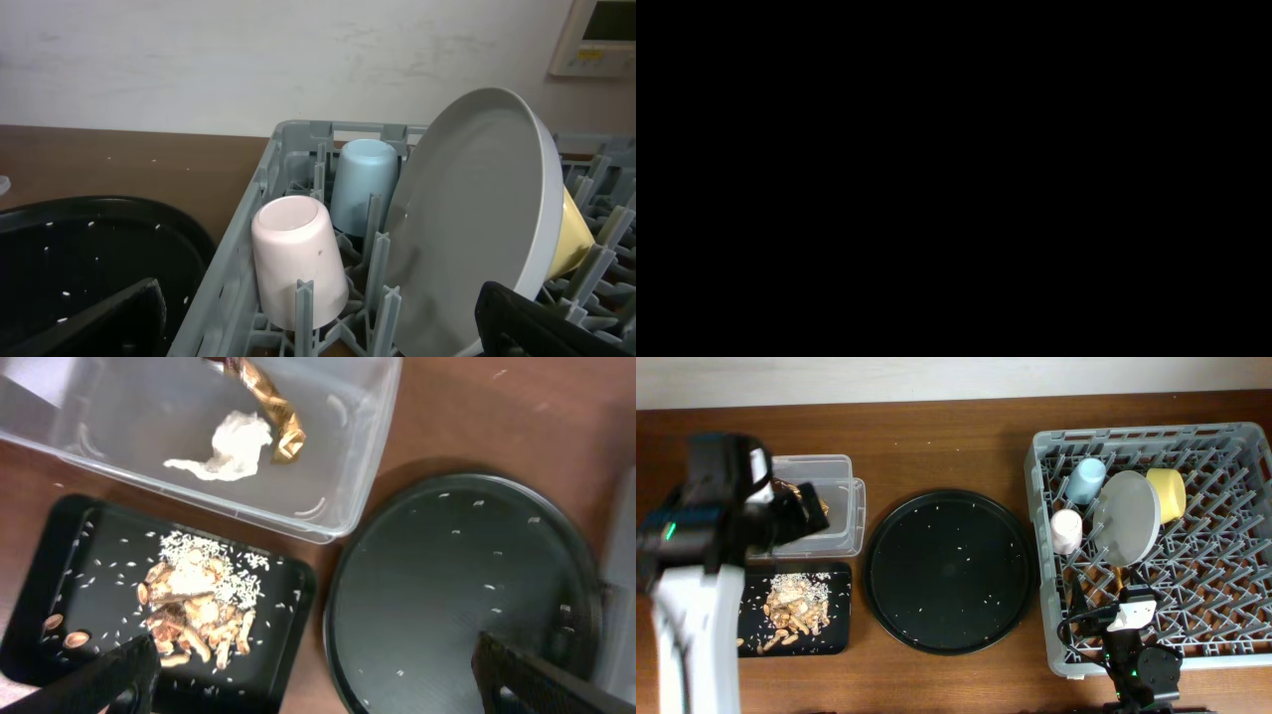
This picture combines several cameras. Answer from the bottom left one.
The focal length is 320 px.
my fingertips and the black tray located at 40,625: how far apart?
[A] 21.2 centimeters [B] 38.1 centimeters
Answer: [B]
